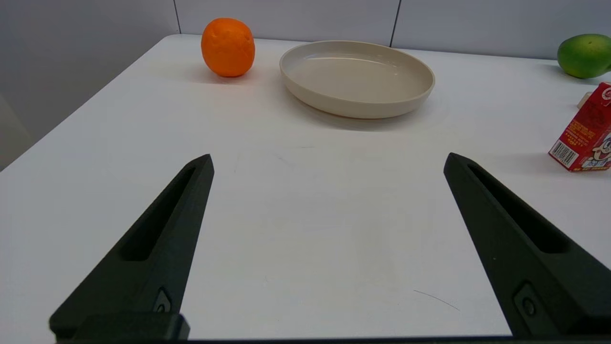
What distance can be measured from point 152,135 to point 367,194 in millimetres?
239

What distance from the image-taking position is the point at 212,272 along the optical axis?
217mm

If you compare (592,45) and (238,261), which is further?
(592,45)

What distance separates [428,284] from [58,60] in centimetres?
78.0

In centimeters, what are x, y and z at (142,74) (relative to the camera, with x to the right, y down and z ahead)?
(-24.5, -14.8, 44.6)

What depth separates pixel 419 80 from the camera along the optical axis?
43.4 cm

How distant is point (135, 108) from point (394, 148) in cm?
31.4

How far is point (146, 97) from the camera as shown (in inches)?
15.68

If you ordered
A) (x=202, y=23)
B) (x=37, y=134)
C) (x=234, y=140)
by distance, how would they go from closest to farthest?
(x=234, y=140), (x=202, y=23), (x=37, y=134)

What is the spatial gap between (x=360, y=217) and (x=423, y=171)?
97mm

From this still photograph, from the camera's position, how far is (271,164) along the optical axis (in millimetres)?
309

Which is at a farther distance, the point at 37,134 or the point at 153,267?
the point at 37,134

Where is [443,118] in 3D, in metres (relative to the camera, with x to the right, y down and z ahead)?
(0.172, -0.075, 0.396)

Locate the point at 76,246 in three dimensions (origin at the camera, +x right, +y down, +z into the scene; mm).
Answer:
(-174, 53, 227)

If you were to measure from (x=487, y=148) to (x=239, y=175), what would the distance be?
0.276m

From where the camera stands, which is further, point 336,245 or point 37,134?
point 37,134

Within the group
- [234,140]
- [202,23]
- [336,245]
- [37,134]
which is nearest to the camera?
[336,245]

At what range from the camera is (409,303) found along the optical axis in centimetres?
20.7

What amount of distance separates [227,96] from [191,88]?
5.6cm

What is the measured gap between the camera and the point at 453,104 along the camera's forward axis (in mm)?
425

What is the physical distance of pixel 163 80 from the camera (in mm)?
436

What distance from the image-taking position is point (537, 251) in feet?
0.245

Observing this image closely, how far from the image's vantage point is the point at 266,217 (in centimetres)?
25.8
